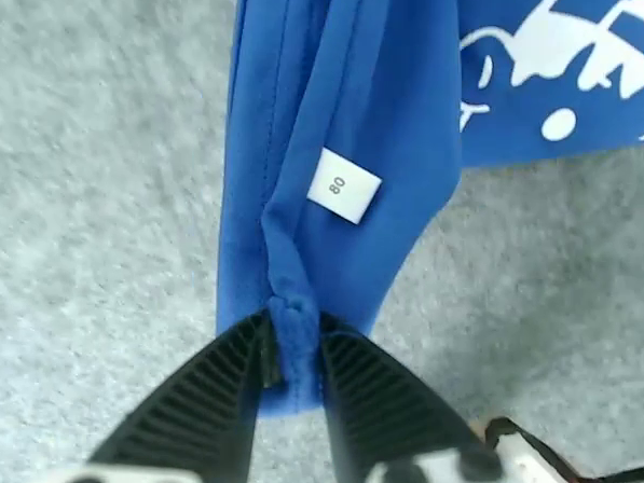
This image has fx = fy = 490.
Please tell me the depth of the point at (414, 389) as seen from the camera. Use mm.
97 millimeters

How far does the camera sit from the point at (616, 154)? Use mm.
183 millimeters

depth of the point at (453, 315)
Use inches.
8.8 inches

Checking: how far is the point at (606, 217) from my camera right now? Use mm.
198 millimeters

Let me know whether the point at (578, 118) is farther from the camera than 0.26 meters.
No

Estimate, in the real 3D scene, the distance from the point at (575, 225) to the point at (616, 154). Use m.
0.031 meters

